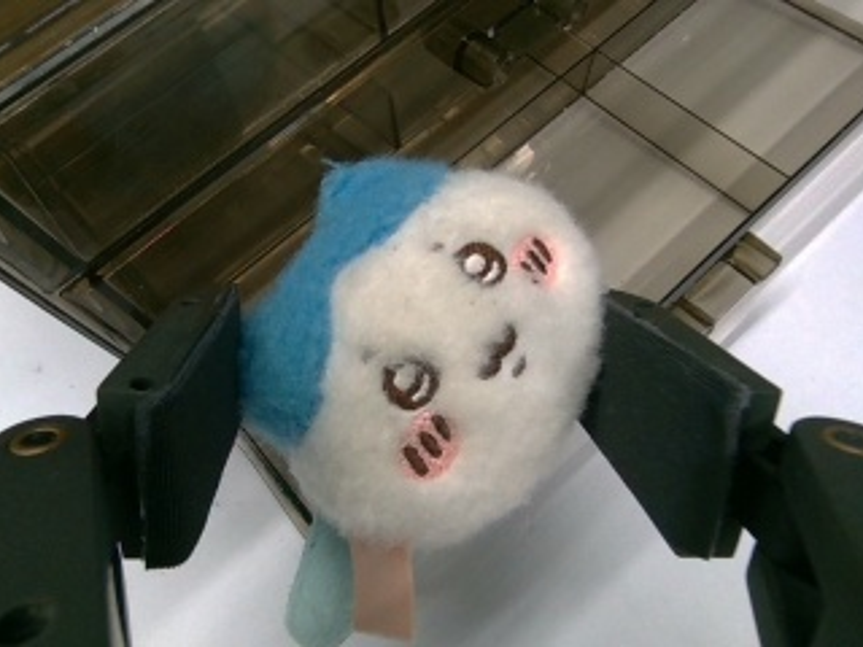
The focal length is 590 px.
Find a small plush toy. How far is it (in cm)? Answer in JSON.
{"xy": [424, 322], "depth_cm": 7.5}
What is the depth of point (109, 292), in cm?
11.1
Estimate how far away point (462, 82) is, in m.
0.142
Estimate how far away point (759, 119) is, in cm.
17.9
